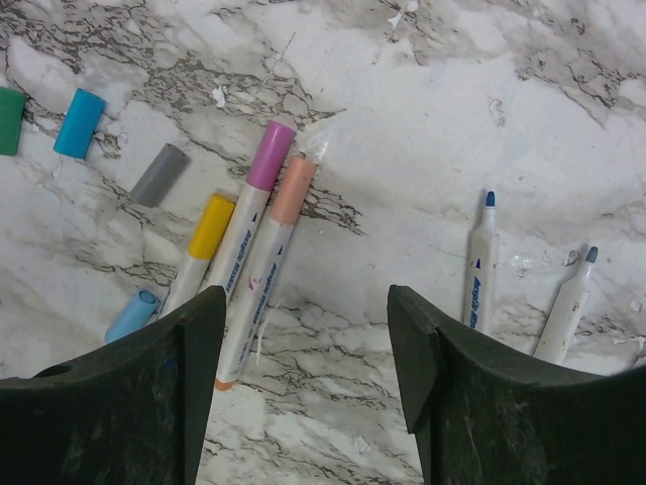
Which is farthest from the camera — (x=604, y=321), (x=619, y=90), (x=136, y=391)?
(x=604, y=321)

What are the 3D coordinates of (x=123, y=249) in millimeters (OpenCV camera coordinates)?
(-101, 2, 199)

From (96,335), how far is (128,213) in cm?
6.9

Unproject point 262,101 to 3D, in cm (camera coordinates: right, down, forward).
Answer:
(-2.9, -6.6, 18.3)

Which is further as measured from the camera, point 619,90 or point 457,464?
point 619,90

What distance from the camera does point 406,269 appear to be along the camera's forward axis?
0.20 metres

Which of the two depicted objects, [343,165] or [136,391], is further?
[343,165]

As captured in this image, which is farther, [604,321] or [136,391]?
[604,321]

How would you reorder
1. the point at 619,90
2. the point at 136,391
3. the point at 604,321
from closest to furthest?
the point at 136,391 < the point at 619,90 < the point at 604,321

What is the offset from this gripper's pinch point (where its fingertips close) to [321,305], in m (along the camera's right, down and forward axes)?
(0.005, 0.012, 0.051)

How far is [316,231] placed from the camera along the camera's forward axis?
0.19 m

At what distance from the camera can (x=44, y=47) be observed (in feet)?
0.60

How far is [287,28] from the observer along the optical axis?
0.18 metres

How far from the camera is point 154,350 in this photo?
8.6 centimetres

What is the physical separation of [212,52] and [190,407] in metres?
0.15

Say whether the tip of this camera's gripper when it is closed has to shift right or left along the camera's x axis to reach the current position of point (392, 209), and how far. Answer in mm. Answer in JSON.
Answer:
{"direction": "right", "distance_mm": 39}

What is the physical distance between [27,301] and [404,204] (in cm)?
20.1

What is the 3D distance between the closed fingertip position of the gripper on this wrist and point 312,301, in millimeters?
52

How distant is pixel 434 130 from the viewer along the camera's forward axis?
7.17 inches

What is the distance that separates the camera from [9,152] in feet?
0.61

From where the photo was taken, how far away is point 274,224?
184 millimetres

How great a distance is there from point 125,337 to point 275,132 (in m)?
0.11

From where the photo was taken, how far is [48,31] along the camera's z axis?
0.18 metres

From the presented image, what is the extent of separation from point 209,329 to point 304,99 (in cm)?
11.2

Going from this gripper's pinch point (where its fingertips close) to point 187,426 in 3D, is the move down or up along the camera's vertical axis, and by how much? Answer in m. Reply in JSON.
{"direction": "down", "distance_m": 0.029}

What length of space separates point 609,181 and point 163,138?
0.21 meters

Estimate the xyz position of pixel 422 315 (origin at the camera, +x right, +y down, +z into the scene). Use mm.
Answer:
(27, 20, 109)
